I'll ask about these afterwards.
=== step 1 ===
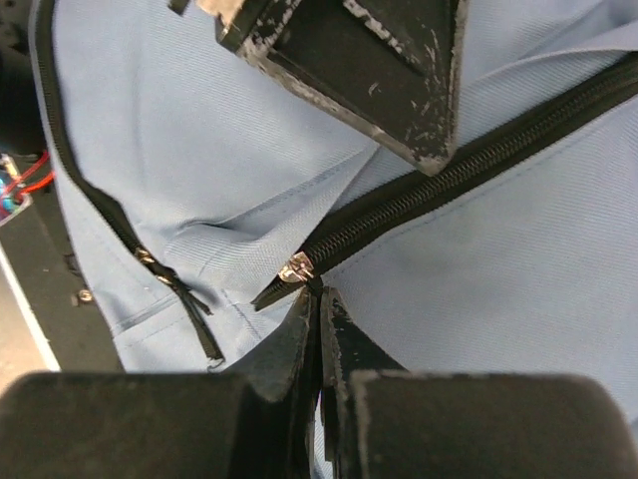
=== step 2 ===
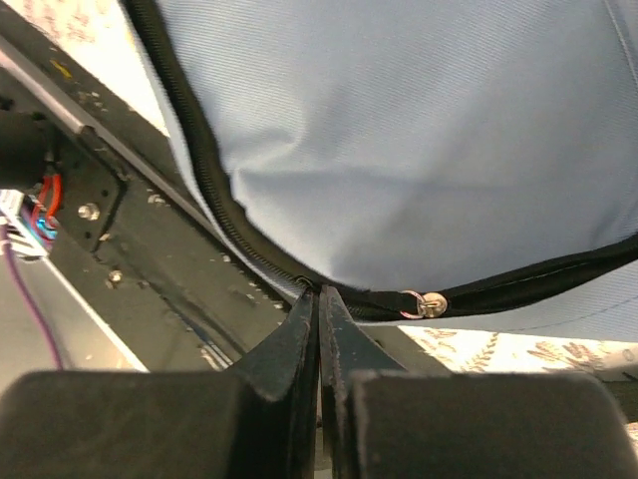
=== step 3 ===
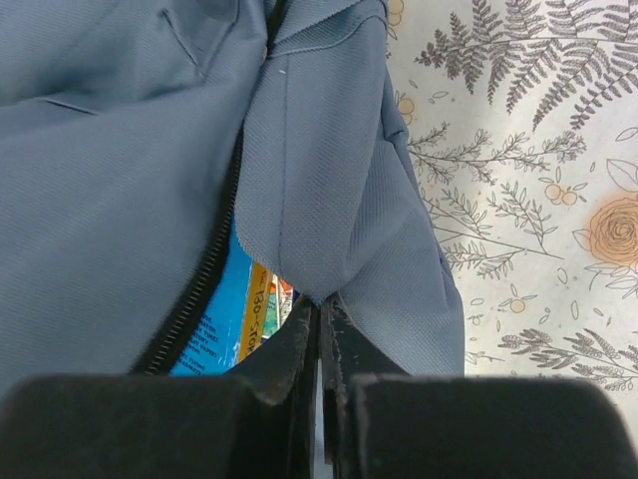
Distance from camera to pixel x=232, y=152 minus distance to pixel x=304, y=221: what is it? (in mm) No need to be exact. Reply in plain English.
Pixel x=232, y=152 is 26mm farther back.
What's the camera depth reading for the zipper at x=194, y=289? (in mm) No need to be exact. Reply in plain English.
Looks like 164mm.
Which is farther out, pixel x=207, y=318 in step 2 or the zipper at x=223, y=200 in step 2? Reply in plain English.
That's pixel x=207, y=318 in step 2.
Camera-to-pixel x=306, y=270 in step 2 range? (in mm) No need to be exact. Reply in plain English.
244mm, roughly.
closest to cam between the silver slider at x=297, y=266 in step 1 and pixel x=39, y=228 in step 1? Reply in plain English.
The silver slider at x=297, y=266 in step 1, it seems.
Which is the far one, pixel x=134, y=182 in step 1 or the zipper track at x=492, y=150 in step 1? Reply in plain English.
Pixel x=134, y=182 in step 1 is the more distant one.
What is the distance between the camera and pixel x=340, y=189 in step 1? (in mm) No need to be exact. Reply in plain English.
It's 178mm away.
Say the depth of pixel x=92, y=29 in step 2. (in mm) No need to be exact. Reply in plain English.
The camera is 339mm from pixel x=92, y=29 in step 2.
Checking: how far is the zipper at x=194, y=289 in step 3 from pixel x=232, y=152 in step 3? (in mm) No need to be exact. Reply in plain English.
Estimated: 54mm.
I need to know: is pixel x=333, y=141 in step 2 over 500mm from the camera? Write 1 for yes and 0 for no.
0
